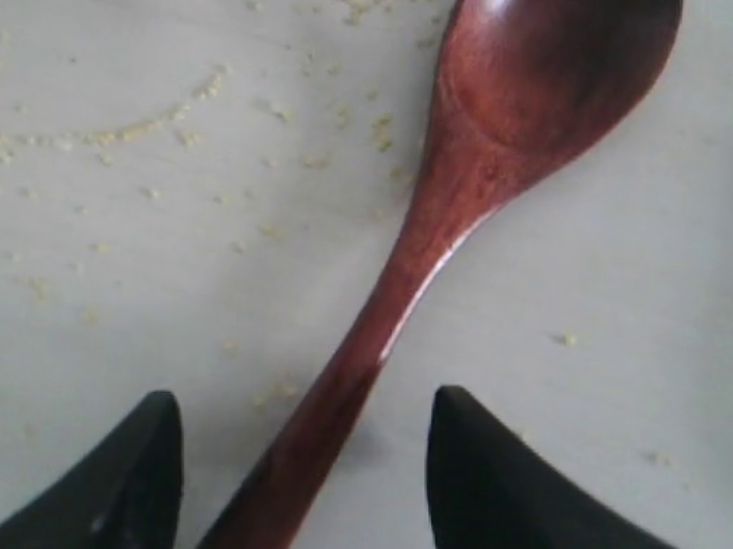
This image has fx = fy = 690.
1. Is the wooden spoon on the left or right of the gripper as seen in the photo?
right
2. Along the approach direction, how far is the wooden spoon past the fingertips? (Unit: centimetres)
3.9
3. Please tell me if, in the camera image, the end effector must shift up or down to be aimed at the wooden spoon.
up
